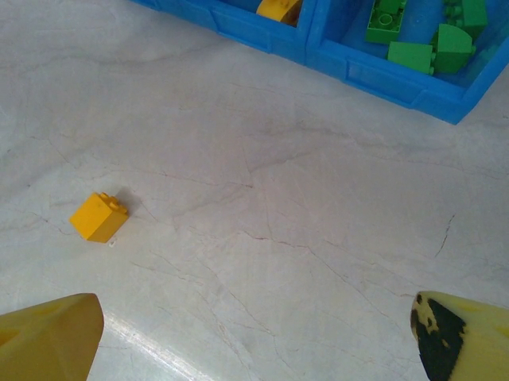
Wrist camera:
**How far is the green lego near x=414, y=55 laterally from where the fingertips are?**
151 mm right

**Please report the up or down distance, in the wrist camera image, between the gripper's pointing line and the blue bin near x=326, y=43.**
69 mm up

**How far are the pincers' tips from the yellow brick near x=101, y=216?**
262 mm

**How big is the sideways gap from the hand to the blue bin near x=326, y=43, and which way?**
67 mm right

**Approach-axis distance from fingertips to the blue bin near x=326, y=43, please.**
249 mm

